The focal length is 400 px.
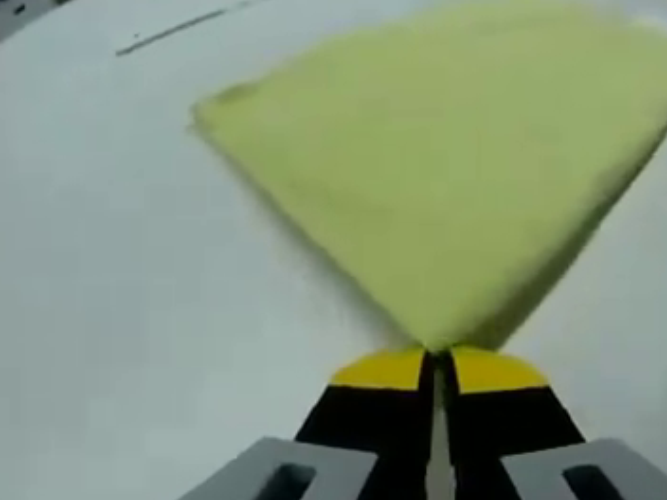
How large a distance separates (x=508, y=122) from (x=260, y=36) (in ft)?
0.756

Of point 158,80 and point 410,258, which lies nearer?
point 410,258

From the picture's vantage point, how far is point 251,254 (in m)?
0.170

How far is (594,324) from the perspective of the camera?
0.124m

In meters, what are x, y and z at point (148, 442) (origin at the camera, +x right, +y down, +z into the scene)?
(-0.071, 0.072, 0.125)

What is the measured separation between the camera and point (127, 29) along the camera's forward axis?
1.290 feet

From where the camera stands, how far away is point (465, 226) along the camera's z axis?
153 millimetres

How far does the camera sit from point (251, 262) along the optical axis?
0.167m

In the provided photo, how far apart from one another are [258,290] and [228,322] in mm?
18

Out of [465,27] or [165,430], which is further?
[465,27]

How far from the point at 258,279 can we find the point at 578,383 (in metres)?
0.125

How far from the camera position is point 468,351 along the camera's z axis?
10.6 centimetres

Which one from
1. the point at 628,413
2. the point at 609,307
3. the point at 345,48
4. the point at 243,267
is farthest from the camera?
the point at 345,48

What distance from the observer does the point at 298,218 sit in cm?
17.4

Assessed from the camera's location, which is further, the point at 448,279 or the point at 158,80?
the point at 158,80

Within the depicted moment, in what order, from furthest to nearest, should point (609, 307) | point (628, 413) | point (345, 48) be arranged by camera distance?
point (345, 48), point (609, 307), point (628, 413)

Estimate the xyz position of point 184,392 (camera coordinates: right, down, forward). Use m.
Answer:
(-0.057, 0.054, 0.136)

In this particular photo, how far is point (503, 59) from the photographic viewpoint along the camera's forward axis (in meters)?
0.236

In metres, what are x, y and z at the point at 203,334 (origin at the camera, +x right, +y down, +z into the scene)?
(-0.051, 0.034, 0.150)

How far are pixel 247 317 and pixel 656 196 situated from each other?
0.649 feet

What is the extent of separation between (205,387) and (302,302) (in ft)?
0.164

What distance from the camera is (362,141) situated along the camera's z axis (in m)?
0.193

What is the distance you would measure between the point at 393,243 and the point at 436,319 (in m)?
0.036
